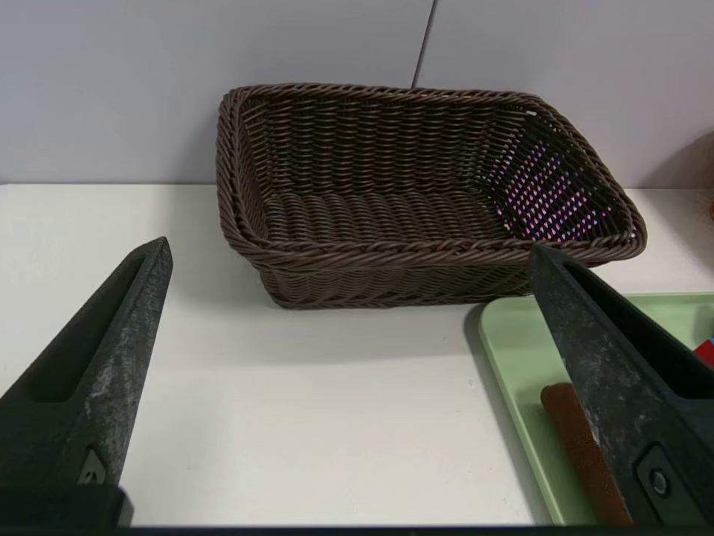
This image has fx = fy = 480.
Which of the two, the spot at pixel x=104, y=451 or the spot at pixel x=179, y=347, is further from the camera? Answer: Looking at the spot at pixel x=104, y=451 and the spot at pixel x=179, y=347, the one further back is the spot at pixel x=179, y=347.
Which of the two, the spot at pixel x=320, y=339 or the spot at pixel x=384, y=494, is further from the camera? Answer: Looking at the spot at pixel x=320, y=339 and the spot at pixel x=384, y=494, the one further back is the spot at pixel x=320, y=339.
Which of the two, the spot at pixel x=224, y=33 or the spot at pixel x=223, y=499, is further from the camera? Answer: Looking at the spot at pixel x=224, y=33 and the spot at pixel x=223, y=499, the one further back is the spot at pixel x=224, y=33.
